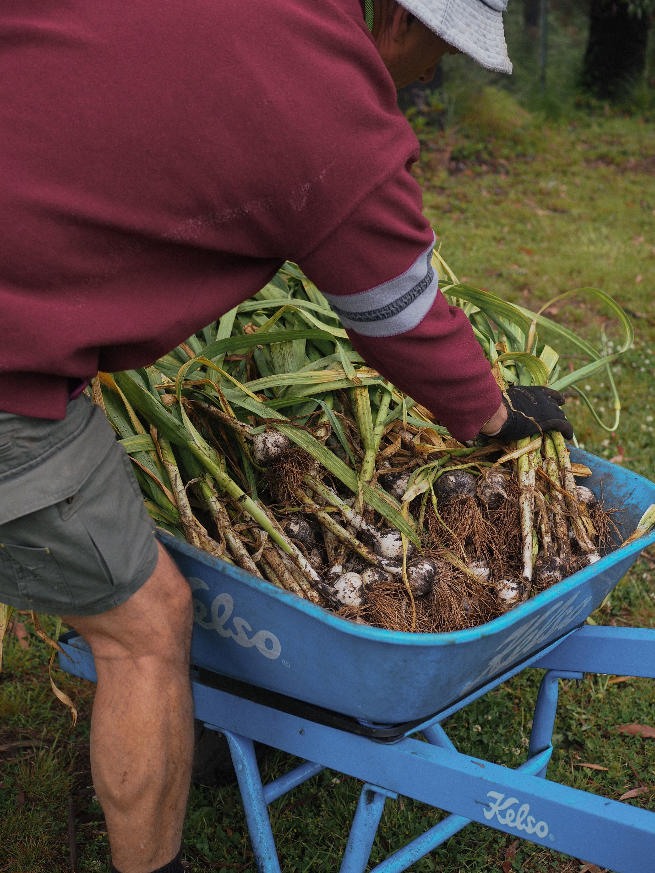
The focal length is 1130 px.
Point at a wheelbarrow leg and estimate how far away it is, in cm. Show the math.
Position in the image: (547, 712)
Edges: (534, 774), (558, 670)
Size in the image = sqrt((558 - 534)^2 + (774 - 670)^2) = 107 px
Actual size: about 18.7 cm
Distance = focal length * actual size / size in the image = 1130 * 18.7 / 107 = 197.5 cm
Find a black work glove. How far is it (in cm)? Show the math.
Position in the image: (534, 410)
Edges: (507, 415), (561, 411)
Size in the image = sqrt((561 - 507)^2 + (415 - 411)^2) = 54 px
Actual size: about 9.2 cm
Distance = focal length * actual size / size in the image = 1130 * 9.2 / 54 = 192.5 cm
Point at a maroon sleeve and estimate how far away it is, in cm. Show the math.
Position in the image: (405, 308)
Edges: (353, 211), (471, 437)
Size in the image = sqrt((471 - 353)^2 + (437 - 211)^2) = 255 px
Actual size: about 34.9 cm
Distance = focal length * actual size / size in the image = 1130 * 34.9 / 255 = 154.7 cm
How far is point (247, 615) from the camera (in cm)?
165.0
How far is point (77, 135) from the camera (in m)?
1.37
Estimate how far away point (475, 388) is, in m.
1.68
